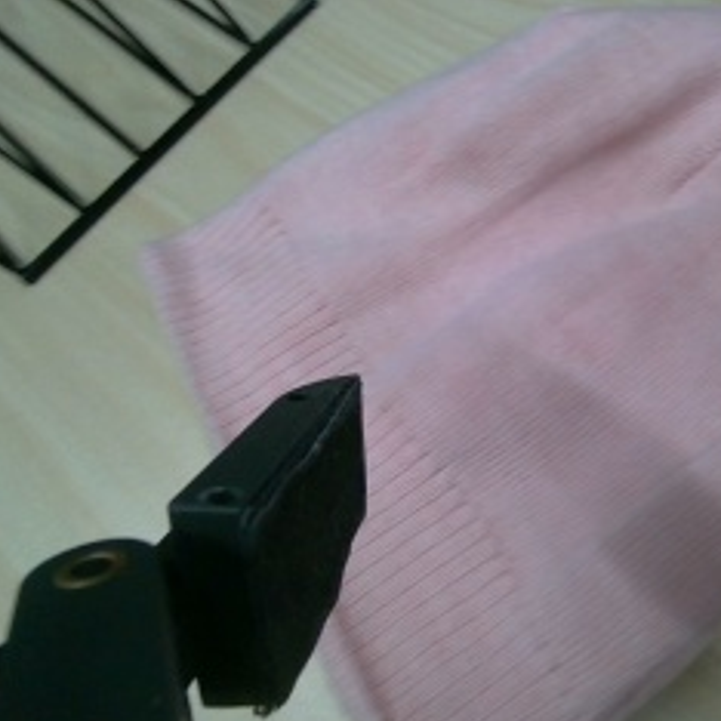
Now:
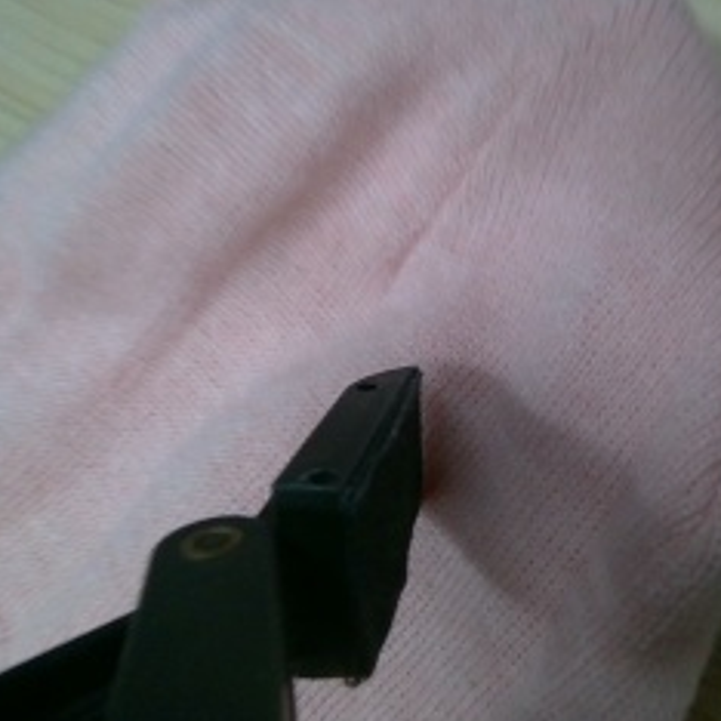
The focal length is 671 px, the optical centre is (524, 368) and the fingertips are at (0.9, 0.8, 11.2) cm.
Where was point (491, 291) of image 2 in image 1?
out of view
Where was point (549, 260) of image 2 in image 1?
out of view
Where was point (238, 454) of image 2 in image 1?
[531, 294]
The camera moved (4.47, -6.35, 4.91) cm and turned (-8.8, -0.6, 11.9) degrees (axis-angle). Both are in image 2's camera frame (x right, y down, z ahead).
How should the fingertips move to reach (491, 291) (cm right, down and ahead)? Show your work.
Same point in image 1: out of view, so can't triangulate
Estimated depth ≈ 11.7 cm
Right of the camera = (x − centre x) × depth ÷ focal length = (491 − 524) × 11.7 ÷ 671 = -0.6 cm
Down from the camera = (y − centre y) × depth ÷ focal length = (291 − 368) × 11.7 ÷ 671 = -1.3 cm
Offset = (right, down, depth) − fingertips = (-0.6, -1.3, 11.7) − (0.9, 0.8, 11.2) = (-1.5, -2.1, 0.5) cm
Between the fingers? no
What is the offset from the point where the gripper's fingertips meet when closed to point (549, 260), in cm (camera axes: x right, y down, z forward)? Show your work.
Same point in image 1: out of view, so can't triangulate
Estimated depth ≈ 11.0 cm
Right of the camera = (x − centre x) × depth ÷ focal length = (549 − 524) × 11.0 ÷ 671 = 0.4 cm
Down from the camera = (y − centre y) × depth ÷ focal length = (260 − 368) × 11.0 ÷ 671 = -1.8 cm
Offset = (right, down, depth) − fingertips = (0.4, -1.8, 11.0) − (0.9, 0.8, 11.2) = (-0.5, -2.6, -0.2) cm
Between the fingers? no
